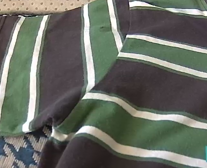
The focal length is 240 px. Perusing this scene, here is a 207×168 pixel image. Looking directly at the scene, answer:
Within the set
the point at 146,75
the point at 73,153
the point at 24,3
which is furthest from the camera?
the point at 24,3

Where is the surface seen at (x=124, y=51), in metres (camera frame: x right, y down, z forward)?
(0.019, -0.030, 0.215)

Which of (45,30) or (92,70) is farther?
(45,30)

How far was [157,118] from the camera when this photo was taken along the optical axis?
0.567ft

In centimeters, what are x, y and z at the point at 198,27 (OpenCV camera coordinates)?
(9.7, -6.0, 23.0)

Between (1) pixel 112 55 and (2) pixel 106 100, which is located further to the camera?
(1) pixel 112 55

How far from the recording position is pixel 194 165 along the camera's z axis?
147 mm

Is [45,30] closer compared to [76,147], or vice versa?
[76,147]

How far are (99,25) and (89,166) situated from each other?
6.05 inches

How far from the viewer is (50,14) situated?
277 mm

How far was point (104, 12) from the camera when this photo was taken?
0.257 meters

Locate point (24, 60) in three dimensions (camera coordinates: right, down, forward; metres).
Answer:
(-0.075, -0.024, 0.219)

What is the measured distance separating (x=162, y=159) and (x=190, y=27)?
14.5 cm

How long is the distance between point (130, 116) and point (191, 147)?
50 mm

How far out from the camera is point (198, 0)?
0.236m

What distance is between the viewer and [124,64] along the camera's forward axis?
20.4cm

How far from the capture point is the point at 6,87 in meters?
0.197

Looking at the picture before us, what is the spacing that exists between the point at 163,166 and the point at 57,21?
7.65 inches

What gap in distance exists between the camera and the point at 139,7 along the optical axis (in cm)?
25.2

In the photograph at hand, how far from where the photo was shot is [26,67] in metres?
0.212

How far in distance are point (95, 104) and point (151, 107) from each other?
43mm

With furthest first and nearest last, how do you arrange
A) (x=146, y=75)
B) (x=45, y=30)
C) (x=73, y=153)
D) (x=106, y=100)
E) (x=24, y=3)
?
1. (x=24, y=3)
2. (x=45, y=30)
3. (x=146, y=75)
4. (x=106, y=100)
5. (x=73, y=153)

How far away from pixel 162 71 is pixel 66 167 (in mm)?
115
